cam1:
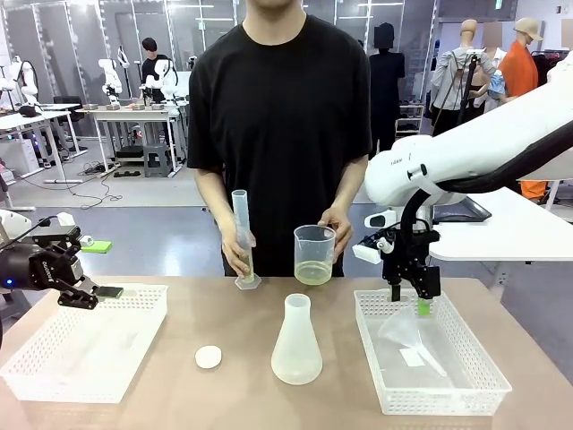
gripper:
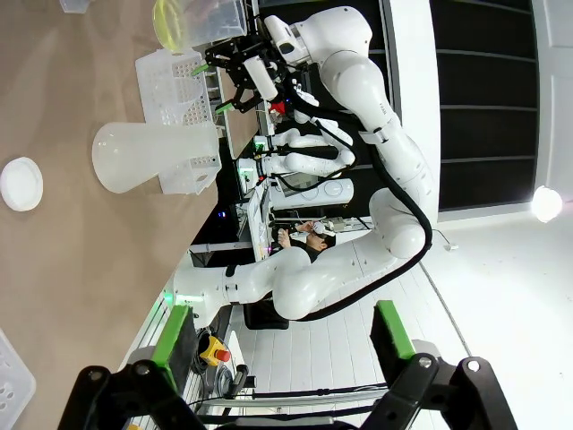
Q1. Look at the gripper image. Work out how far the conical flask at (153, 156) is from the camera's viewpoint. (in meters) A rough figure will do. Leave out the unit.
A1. 0.4

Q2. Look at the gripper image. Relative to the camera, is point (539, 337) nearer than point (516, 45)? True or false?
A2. True

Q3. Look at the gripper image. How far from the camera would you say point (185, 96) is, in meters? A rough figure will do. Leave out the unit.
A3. 0.6

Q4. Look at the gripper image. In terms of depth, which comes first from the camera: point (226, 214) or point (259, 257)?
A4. point (259, 257)

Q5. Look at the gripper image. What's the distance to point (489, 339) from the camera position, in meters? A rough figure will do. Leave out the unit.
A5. 2.4

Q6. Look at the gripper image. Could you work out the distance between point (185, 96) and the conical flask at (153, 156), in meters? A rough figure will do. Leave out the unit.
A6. 0.3

